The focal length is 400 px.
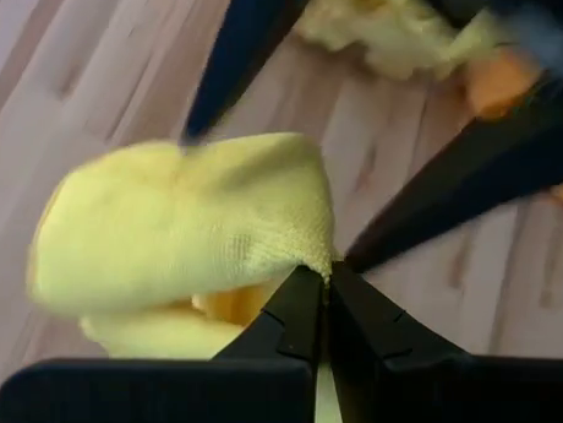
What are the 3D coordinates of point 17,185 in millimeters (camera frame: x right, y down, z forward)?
(-216, -21, 326)

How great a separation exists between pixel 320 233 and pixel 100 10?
36.3cm

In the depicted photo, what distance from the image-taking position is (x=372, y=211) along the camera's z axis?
38.1cm

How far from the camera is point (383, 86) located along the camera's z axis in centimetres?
40.6

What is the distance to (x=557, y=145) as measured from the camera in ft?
0.302

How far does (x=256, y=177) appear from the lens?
123 millimetres

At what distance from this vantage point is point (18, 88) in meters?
0.338

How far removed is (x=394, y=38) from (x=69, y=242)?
12.72 inches

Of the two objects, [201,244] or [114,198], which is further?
[114,198]

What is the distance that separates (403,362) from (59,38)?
0.404 m

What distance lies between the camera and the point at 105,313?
0.143 meters

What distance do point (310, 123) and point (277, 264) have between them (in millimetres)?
297

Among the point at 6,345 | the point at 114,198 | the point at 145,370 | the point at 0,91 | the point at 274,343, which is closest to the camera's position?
the point at 145,370

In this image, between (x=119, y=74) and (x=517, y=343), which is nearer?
(x=119, y=74)

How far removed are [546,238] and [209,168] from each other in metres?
0.416

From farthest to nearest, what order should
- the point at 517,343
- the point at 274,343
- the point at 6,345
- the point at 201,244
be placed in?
the point at 517,343 → the point at 6,345 → the point at 201,244 → the point at 274,343

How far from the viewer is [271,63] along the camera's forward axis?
38.6cm

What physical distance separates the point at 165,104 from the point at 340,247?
206 mm

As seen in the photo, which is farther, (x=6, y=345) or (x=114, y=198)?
(x=6, y=345)

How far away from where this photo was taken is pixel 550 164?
95 mm

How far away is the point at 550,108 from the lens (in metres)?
0.096

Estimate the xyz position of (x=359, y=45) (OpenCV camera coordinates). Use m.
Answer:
(0.080, -0.171, 0.408)

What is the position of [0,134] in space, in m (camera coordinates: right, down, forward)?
(-0.233, -0.064, 0.330)
